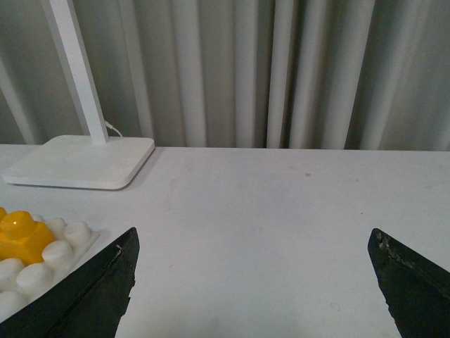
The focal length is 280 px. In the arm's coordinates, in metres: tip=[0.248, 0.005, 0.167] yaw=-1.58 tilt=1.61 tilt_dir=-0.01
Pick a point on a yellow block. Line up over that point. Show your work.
Yellow block: pixel (21, 234)
Going straight down, the gripper lands: below the image
Error right in the image ≈ -0.201 m
Error up in the image ≈ 0.121 m
Image right, in the arm's axes = (cos(yaw), sin(yaw)) = (cos(-1.58), sin(-1.58)) = (-0.009, -1.000)
Image up, in the arm's axes = (-sin(yaw), cos(yaw)) = (1.000, -0.009)
Move = error right · image right + error up · image up = -0.201 · (-0.009, -1.000) + 0.121 · (1.000, -0.009) = (0.123, 0.200) m
Target = tip + move = (0.248, 0.005) + (0.123, 0.200) = (0.371, 0.205) m
Length of the move = √(0.123² + 0.200²) = 0.235 m
Lined up before moving (within 0.02 m)? 0.235 ≥ 0.02, so no
